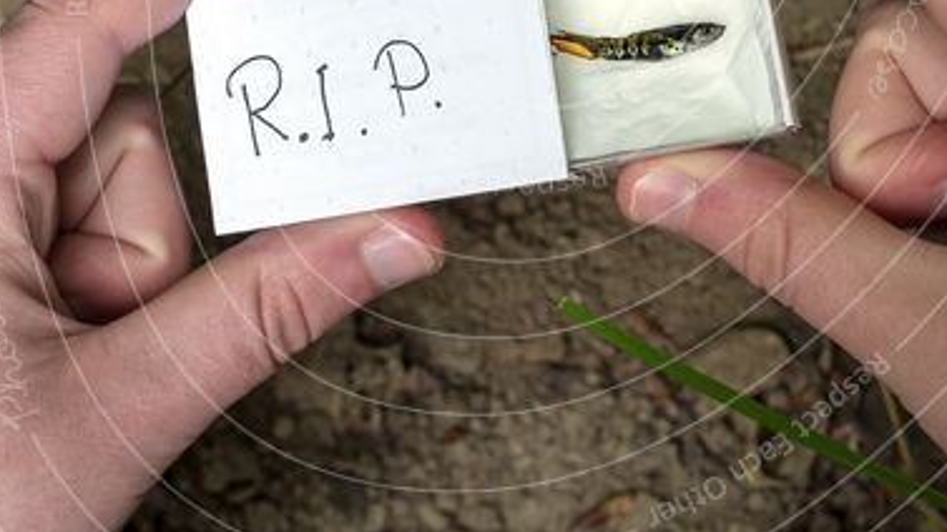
If I'm looking through this camera, how far away is the open matchbox drawer at pixel (x=478, y=66)?

approximately 0.389 metres

What distance separates the spot at pixel (x=646, y=395) from the camera?

approximately 0.467 metres

Could you check if the spot at pixel (x=493, y=335) is closer to the camera than 1 metre? Answer yes or no.

yes

i need the depth for the green grass blade at pixel (x=762, y=415)

approximately 0.437 metres

So how far away from us is the spot at pixel (x=430, y=362) in this picture?

approximately 0.467 metres

